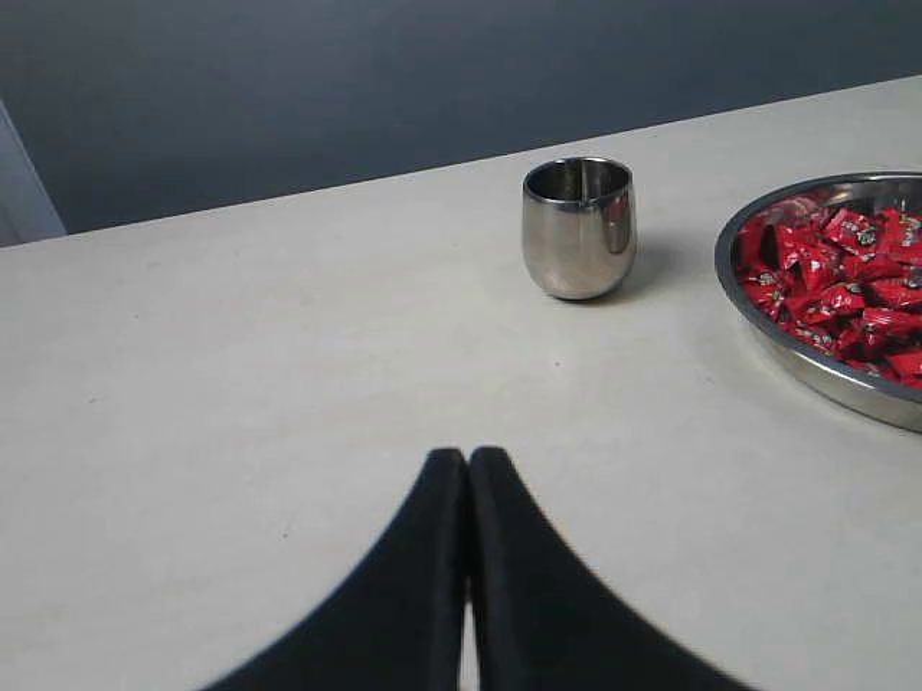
Suppose you drive the end effector forward by 25 inches. Would you still come up short of the cup located at (578, 200)? (Y/N)
Answer: N
is the cup located at (578, 200) on the gripper's right side
(Y/N)
Answer: Y
Tell me whether the jaws would still fall short of the bowl located at (888, 402) once pushed 4 inches along their axis. (Y/N)
Answer: Y
The bowl located at (888, 402) sideways from the fingers: how far in inches?
Answer: right: 8.0 inches
